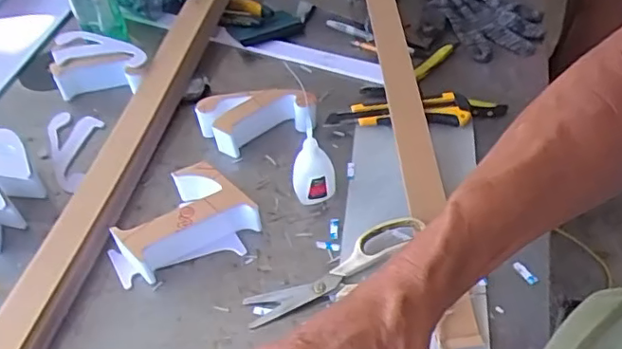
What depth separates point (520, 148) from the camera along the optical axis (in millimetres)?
336

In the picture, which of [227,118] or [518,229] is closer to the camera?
[518,229]

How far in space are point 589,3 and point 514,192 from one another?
3.759ft

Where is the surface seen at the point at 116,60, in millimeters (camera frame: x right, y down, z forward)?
(-250, -147, 739)

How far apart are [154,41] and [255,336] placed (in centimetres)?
54.3

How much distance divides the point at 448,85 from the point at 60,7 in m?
0.58

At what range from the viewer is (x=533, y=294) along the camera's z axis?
532mm

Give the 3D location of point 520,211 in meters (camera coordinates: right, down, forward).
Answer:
(0.117, 0.021, 0.321)

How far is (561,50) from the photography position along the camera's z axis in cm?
127.1

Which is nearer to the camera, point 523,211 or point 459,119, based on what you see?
point 523,211

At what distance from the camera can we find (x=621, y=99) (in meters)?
0.34

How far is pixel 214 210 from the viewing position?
0.57 metres

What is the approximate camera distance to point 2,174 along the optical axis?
0.61 meters

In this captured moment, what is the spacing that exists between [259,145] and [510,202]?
16.50 inches

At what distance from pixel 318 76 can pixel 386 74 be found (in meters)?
0.09

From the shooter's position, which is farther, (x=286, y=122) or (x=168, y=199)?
(x=286, y=122)

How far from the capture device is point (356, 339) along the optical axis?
265mm

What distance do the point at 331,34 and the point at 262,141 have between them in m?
0.21

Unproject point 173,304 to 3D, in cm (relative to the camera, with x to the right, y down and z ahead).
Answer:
(-13.1, 12.5, 55.1)

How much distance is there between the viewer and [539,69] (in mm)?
757

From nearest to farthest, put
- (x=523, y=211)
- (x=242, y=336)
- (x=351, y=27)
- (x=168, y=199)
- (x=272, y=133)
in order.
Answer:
(x=523, y=211)
(x=242, y=336)
(x=168, y=199)
(x=272, y=133)
(x=351, y=27)

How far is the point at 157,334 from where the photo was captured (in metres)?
0.53

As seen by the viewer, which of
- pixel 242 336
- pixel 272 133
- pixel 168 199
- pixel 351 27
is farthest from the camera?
pixel 351 27
